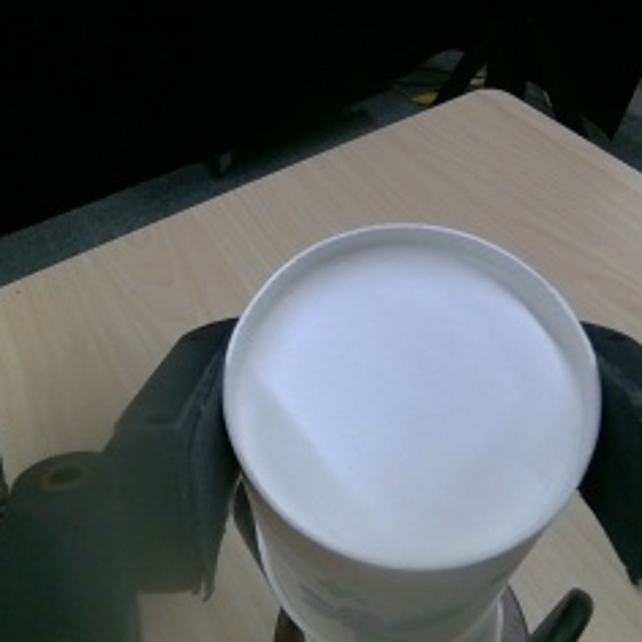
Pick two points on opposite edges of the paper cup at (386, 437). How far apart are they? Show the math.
Actual size ≈ 4.7 cm
Opposite edges: (229, 437), (594, 437)
Size in pixels = 594 - 229 = 365 px
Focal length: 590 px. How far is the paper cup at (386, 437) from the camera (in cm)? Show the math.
Depth = focal length · actual size / size in pixels = 590 · 4.7 / 365 = 7.6 cm
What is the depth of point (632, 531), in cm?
7.9
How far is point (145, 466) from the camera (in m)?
0.069
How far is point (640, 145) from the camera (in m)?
1.577
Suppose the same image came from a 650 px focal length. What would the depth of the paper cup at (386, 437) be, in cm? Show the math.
Depth = focal length · actual size / size in pixels = 650 · 4.7 / 365 = 8.4 cm
